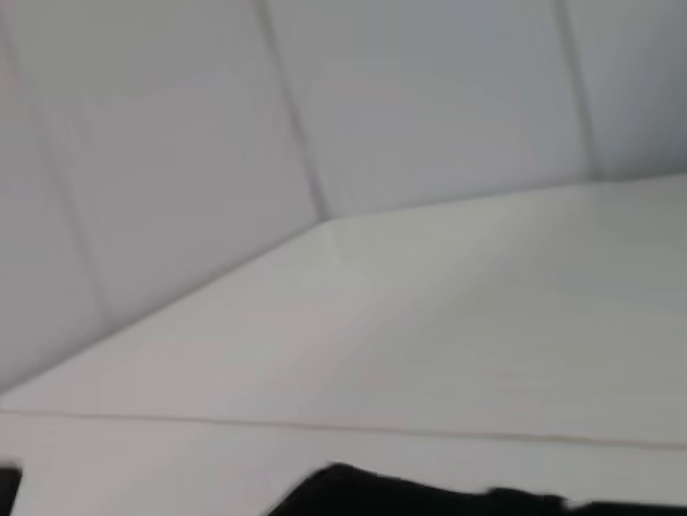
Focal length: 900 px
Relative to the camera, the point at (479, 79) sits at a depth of 110.0 centimetres.
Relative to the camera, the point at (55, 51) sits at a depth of 95.8 centimetres.
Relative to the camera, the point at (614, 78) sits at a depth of 100.9 centimetres.
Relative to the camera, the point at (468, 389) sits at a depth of 58.7 centimetres.
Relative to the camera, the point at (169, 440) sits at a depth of 65.0 centimetres.
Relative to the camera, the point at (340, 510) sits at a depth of 47.4 centimetres.
